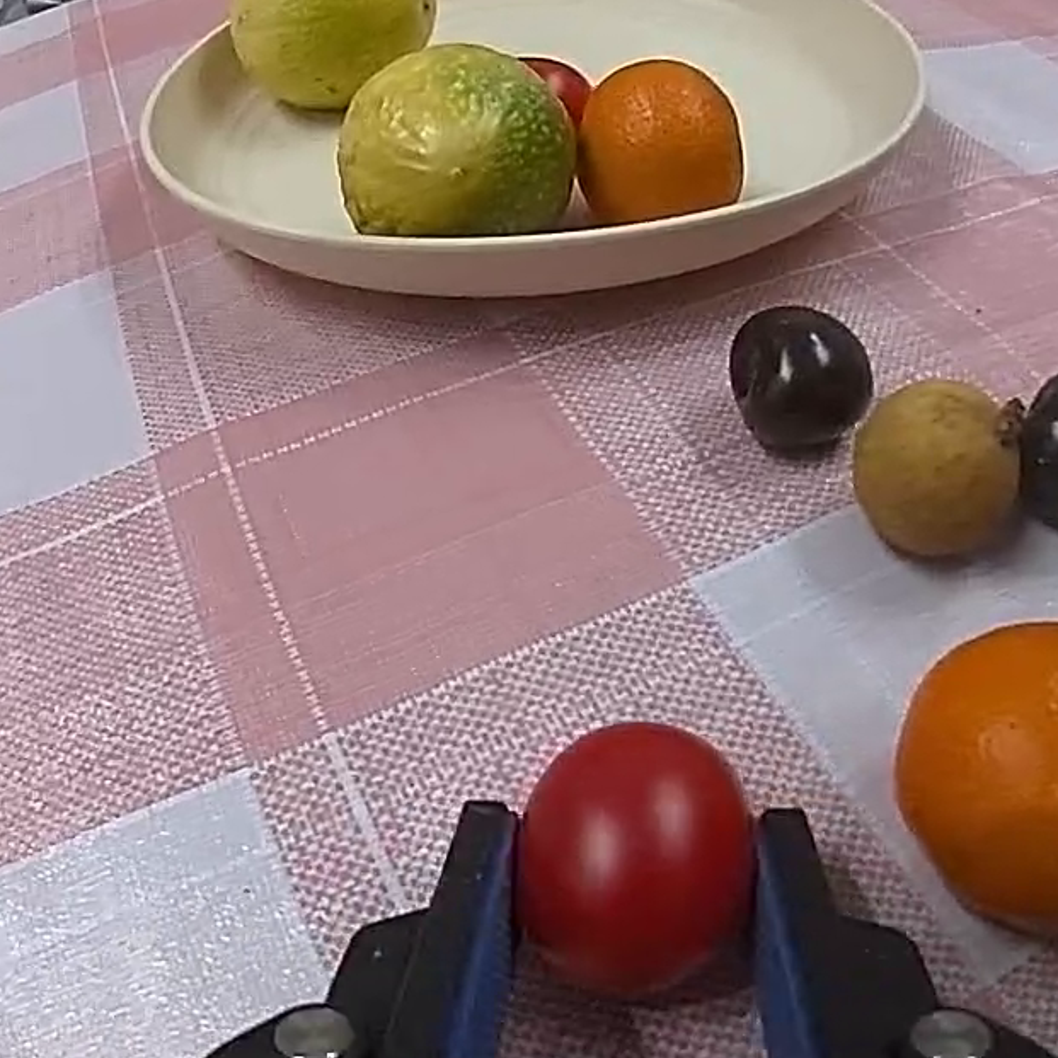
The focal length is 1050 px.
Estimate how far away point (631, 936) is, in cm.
10.6
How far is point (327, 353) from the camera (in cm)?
20.1
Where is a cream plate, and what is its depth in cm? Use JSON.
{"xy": [833, 60], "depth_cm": 26.6}
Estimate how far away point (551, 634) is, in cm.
15.8
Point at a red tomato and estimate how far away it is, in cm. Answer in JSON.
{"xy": [632, 856], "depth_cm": 10.7}
